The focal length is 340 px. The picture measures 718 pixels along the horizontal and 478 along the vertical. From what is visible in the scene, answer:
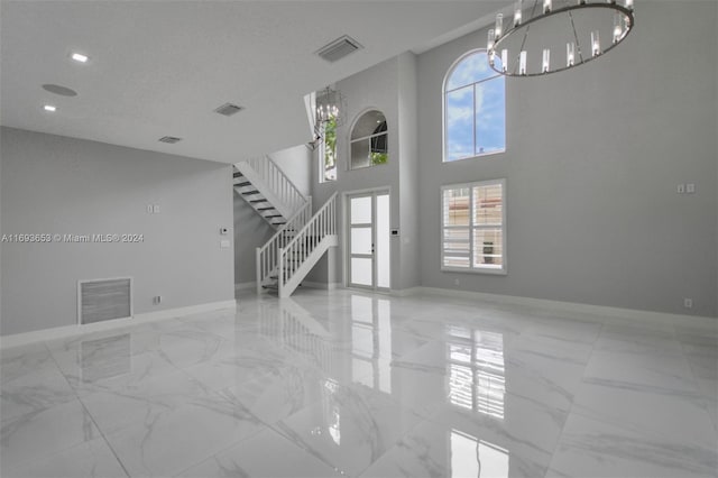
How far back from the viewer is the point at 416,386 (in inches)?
117

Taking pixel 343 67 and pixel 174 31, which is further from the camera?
pixel 343 67

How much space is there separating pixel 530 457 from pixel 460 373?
127 cm

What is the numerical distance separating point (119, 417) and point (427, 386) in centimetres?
240

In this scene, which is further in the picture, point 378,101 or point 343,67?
point 378,101

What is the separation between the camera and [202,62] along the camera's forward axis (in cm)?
277

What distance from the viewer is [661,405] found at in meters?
2.61

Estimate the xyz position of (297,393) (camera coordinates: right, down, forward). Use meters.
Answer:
(-0.51, 1.30, 2.85)

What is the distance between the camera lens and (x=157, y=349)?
13.2ft

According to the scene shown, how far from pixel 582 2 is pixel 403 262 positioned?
17.8 feet

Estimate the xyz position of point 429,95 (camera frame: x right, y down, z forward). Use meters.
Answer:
(1.61, -3.29, 7.80)

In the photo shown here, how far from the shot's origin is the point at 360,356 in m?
3.73

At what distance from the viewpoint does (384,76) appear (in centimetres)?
788

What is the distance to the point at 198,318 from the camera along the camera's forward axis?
5.55 m

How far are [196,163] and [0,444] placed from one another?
4667mm

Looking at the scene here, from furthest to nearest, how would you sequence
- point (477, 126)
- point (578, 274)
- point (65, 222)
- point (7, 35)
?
1. point (477, 126)
2. point (578, 274)
3. point (65, 222)
4. point (7, 35)

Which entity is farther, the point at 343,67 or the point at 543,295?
the point at 543,295

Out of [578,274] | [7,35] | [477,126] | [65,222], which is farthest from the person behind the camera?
[477,126]

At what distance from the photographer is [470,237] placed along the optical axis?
23.3 feet

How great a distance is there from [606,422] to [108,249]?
614cm

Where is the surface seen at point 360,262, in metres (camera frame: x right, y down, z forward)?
(0.04, 0.57, 8.38)

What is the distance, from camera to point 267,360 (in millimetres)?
3617

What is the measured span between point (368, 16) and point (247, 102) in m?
1.83
